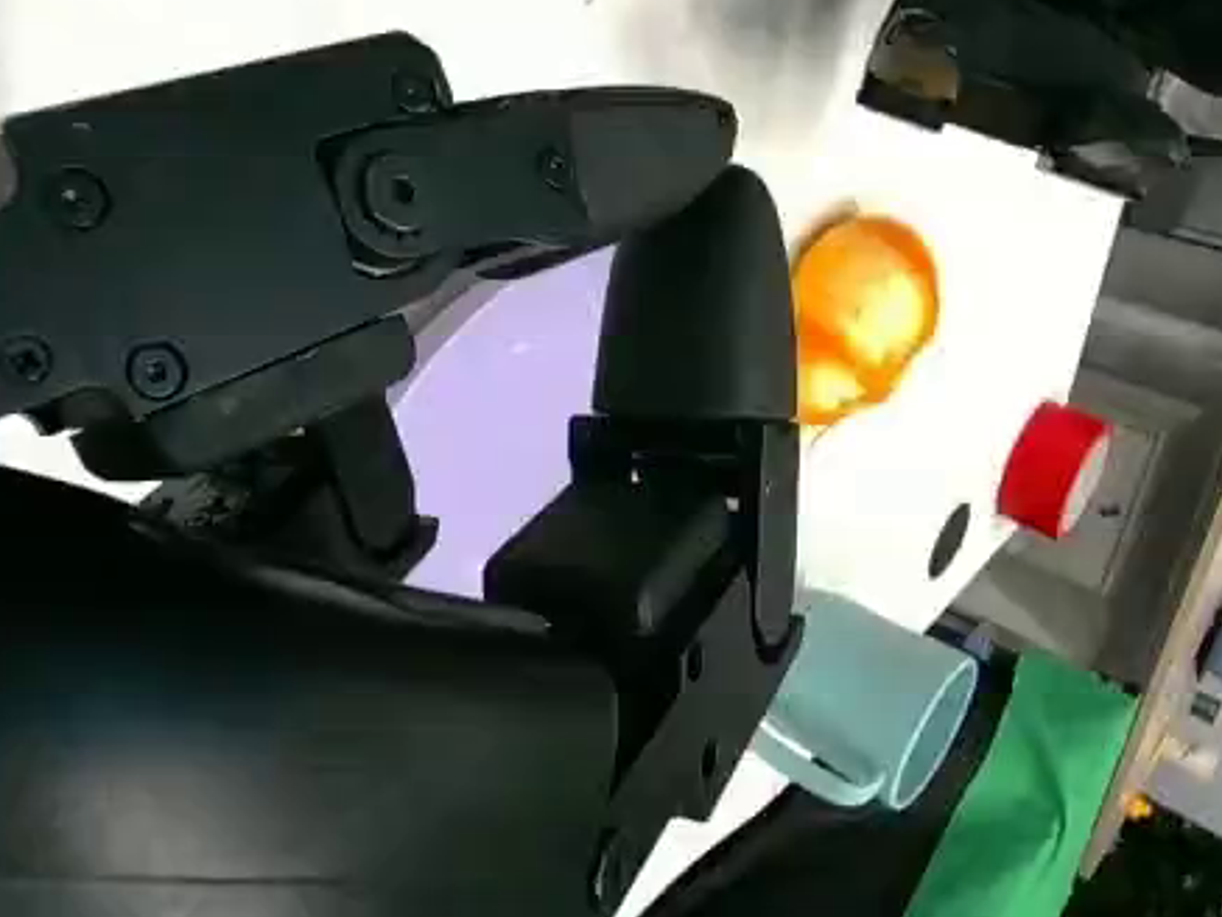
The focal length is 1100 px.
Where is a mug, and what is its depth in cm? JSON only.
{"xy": [871, 703], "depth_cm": 48.2}
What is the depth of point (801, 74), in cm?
37.4
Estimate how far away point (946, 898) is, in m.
0.978
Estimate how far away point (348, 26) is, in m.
0.228
